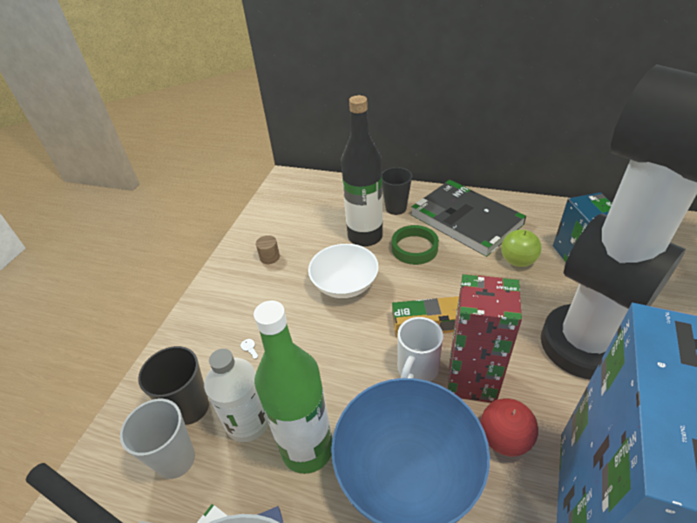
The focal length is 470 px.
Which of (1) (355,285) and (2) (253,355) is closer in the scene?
(2) (253,355)

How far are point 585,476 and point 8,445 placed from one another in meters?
1.72

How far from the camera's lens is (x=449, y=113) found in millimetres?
1013

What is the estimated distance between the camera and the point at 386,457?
65.3 cm

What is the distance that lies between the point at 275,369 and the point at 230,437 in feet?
0.84

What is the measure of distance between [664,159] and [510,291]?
219 mm

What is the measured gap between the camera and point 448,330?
79.8 centimetres

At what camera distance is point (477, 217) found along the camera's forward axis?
0.98m

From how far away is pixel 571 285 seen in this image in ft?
2.83

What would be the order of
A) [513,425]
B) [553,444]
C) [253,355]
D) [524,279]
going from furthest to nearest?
[524,279], [253,355], [553,444], [513,425]

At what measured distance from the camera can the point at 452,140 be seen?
1.05 m

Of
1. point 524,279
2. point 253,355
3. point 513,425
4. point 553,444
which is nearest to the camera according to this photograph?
point 513,425

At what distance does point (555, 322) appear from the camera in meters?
0.76

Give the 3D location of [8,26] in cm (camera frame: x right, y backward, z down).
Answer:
(-145.7, -201.2, -100.6)

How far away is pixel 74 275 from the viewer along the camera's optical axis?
2068 millimetres

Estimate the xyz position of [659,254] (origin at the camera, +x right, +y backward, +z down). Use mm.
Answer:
(382, -576, -8)

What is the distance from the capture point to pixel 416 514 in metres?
0.59

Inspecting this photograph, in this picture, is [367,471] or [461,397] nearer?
[367,471]

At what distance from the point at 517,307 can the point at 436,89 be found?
58.3 cm

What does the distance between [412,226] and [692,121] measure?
0.56 meters

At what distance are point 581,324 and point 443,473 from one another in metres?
0.30

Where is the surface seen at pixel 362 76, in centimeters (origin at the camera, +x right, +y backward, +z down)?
(3.1, -101.0, -39.8)
